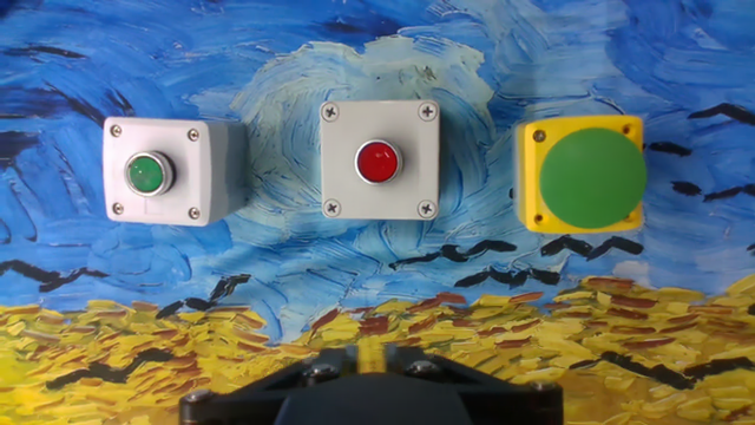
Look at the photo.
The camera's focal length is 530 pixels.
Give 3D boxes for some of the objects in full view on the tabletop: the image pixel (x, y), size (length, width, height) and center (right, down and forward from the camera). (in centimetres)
- white box with green button: [157, 171]; [7.5, 6.8, 8.2]; [-13.8, -3.1, 37.8] cm

